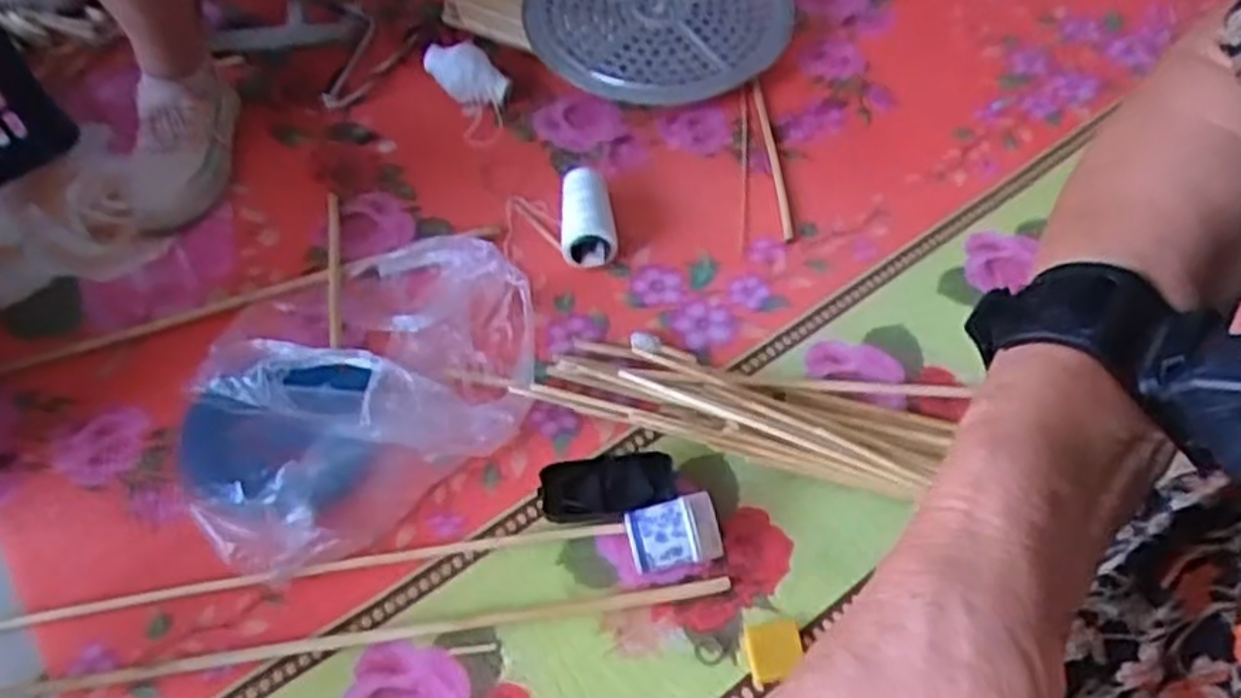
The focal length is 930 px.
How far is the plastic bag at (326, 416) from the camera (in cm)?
78.1
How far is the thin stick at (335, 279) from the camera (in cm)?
89.9
